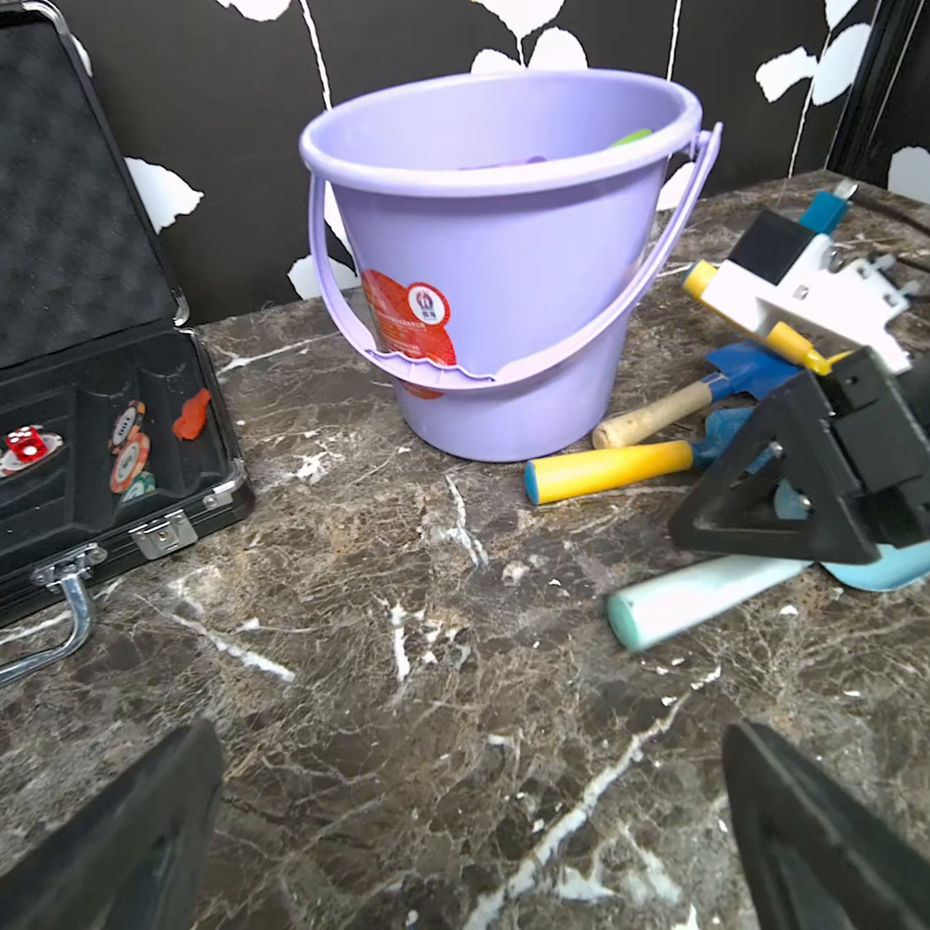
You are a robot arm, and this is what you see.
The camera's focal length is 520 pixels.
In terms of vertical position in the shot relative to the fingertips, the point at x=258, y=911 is further down.
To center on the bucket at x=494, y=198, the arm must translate right.
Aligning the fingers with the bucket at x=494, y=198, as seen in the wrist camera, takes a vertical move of 7.8 cm up.
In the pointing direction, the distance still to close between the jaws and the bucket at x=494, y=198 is 17.4 cm.
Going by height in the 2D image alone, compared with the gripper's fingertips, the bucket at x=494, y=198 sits higher.
